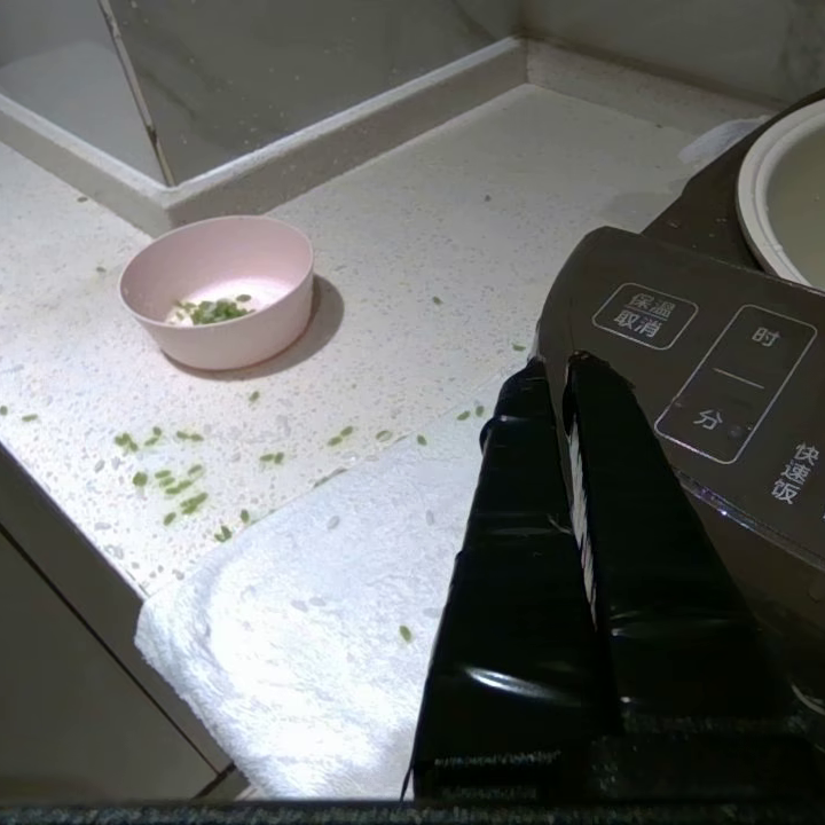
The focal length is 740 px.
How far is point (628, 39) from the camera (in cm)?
67.3
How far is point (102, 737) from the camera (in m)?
0.781
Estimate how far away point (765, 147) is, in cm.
29.1
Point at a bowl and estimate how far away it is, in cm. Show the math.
Pixel: (218, 291)
Endpoints: (125, 305), (314, 284)
Apparent size = sqrt((314 - 125)**2 + (305 - 284)**2) = 190 px
Physical size ~ 11.8 cm
Depth = focal length * physical size / apparent size = 740 * 11.8 / 190 = 46.0 cm
